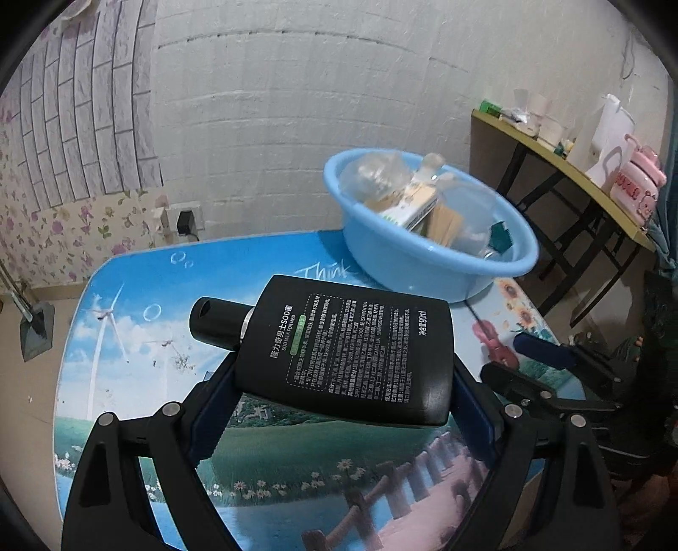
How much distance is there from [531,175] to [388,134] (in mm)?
601

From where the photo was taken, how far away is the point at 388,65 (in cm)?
47.1

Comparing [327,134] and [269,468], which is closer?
[269,468]

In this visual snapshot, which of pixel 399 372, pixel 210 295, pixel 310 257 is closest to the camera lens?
pixel 399 372

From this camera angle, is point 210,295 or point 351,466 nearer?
point 351,466

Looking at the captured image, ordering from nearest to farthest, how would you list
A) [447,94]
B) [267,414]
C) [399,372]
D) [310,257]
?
[399,372] < [267,414] < [310,257] < [447,94]

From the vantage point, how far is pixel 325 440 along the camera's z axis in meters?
0.16

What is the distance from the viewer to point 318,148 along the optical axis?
623 mm

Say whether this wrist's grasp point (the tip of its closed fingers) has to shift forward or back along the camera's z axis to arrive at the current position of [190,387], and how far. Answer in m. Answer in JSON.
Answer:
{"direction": "forward", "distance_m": 0.037}

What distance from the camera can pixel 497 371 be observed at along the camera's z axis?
13.2 centimetres

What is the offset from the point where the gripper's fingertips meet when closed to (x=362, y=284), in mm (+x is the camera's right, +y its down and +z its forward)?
(24, -33, 144)

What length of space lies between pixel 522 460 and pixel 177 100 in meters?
0.75

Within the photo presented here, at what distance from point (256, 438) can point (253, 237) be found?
0.23m

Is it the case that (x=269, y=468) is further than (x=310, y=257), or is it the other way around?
(x=310, y=257)

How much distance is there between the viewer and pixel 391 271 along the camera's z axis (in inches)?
9.42

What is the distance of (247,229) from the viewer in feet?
2.51

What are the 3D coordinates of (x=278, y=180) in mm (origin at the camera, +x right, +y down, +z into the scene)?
(-170, -284, 667)

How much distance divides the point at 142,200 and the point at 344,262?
686mm

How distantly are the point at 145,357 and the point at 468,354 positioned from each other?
11.89 inches

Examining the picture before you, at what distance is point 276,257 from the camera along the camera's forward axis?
0.938 feet

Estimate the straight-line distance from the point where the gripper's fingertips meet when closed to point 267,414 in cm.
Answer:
8.9

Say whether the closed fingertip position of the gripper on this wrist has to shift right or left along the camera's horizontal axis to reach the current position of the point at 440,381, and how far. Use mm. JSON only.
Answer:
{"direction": "right", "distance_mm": 38}

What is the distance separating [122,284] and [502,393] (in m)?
0.37

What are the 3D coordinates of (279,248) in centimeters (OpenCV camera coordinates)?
(-7.1, -4.0, 29.6)

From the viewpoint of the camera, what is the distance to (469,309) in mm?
273

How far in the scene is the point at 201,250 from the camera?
277 millimetres

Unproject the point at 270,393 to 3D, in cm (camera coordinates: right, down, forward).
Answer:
(-2.6, 4.1, 8.8)
